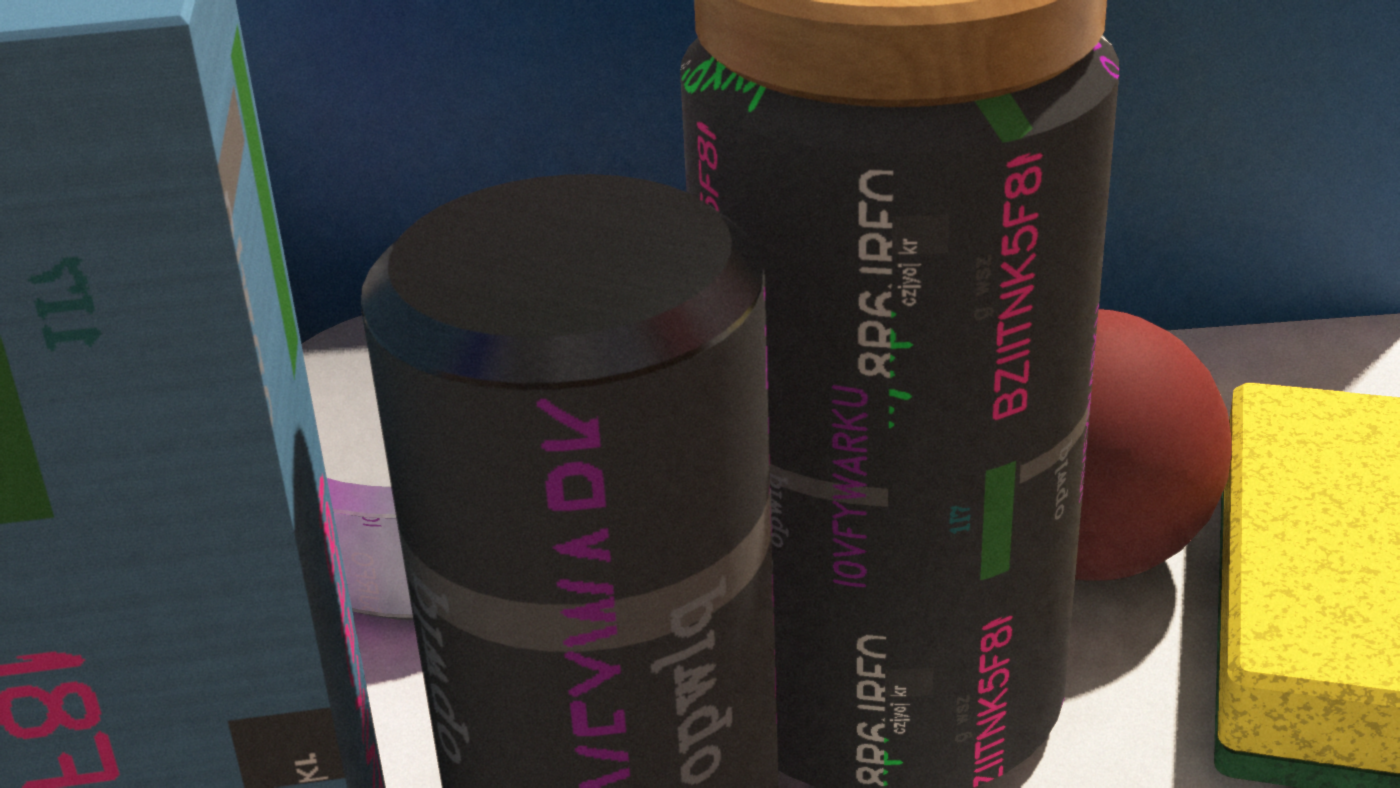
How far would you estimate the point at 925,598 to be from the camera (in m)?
0.298

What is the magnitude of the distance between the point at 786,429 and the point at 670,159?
15.9cm

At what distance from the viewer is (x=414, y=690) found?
363 mm

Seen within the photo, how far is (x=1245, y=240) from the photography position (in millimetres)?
455

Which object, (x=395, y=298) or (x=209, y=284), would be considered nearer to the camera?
(x=209, y=284)

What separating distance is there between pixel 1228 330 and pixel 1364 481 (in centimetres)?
10.7

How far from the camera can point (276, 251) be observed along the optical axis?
239 millimetres

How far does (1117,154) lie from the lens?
0.440 metres

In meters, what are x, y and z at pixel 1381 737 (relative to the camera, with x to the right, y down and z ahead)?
(0.121, 0.061, 0.317)

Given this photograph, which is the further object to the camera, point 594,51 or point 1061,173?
point 594,51

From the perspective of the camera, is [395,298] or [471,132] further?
[471,132]

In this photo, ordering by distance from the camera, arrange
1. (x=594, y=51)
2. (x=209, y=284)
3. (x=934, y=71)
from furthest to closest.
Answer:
(x=594, y=51)
(x=934, y=71)
(x=209, y=284)

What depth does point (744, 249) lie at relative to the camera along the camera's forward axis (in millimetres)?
235

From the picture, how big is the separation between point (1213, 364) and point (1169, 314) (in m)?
0.020

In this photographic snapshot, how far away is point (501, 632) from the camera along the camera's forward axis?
0.237 metres

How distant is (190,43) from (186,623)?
3.09 inches

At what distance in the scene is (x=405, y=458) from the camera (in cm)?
23.2

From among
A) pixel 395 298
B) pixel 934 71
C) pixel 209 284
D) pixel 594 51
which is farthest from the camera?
pixel 594 51

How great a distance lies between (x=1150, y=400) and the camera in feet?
1.147

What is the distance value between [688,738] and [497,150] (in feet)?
0.698

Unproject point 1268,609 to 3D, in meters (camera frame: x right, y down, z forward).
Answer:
(0.106, 0.040, 0.333)

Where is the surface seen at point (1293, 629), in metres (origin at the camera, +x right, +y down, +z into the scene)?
(0.109, 0.043, 0.328)

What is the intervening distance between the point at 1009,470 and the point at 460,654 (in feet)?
0.318
